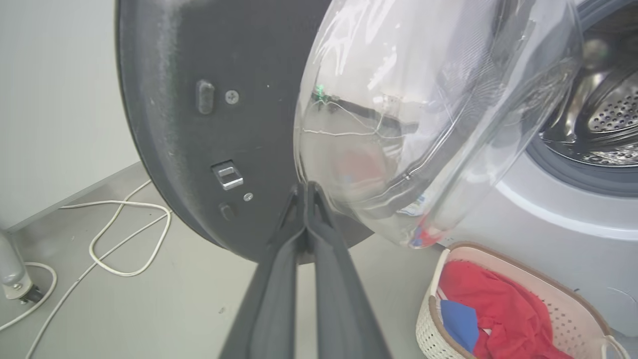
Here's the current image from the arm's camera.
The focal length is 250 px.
The distance between the camera and the spot at pixel (159, 286) comes out to 56.9 centimetres.
The z-distance from the camera to the spot at pixel (222, 256) is 63.3 centimetres.
Relative to the camera, the spot at pixel (588, 214) sits at a depth of 42.3 centimetres.
The vector from the spot at pixel (222, 256) to the spot at pixel (56, 29) has a length of 61.7 centimetres.
Judging by eye, the spot at pixel (514, 263) is 48.1 centimetres from the camera.
